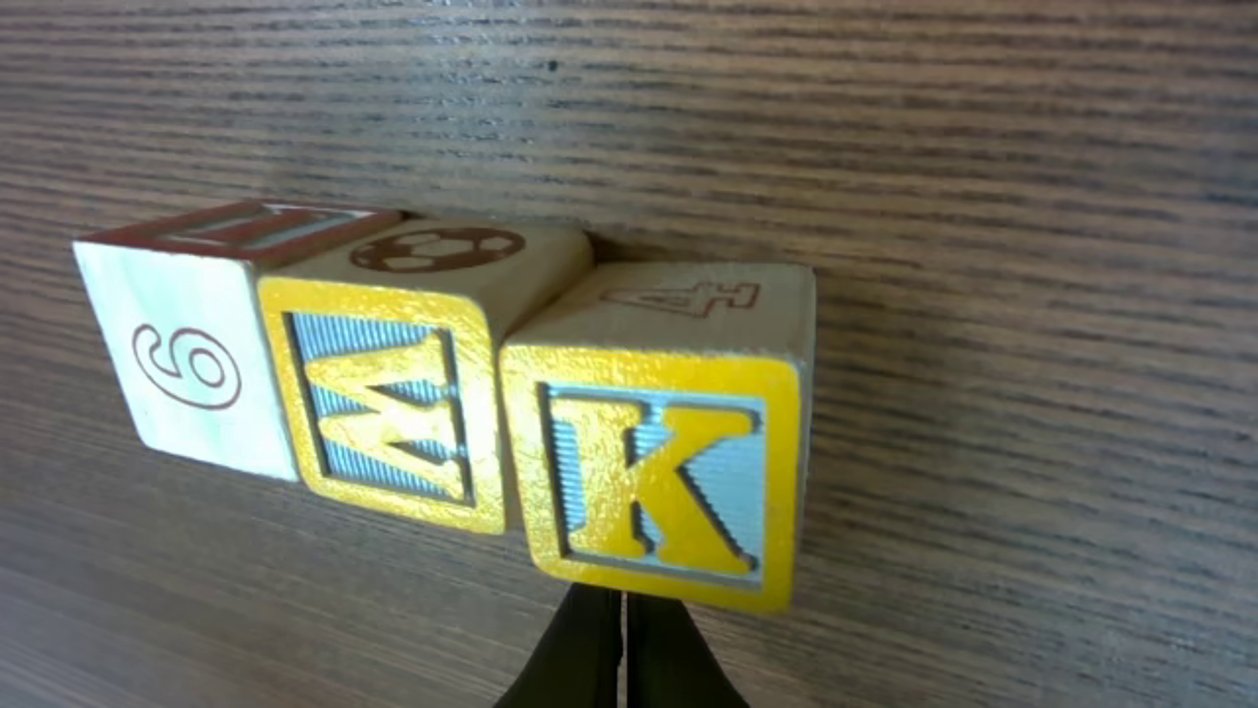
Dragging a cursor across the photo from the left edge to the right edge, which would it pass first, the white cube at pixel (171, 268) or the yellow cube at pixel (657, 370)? The white cube
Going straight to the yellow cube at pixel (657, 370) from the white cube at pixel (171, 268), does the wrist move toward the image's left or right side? Right
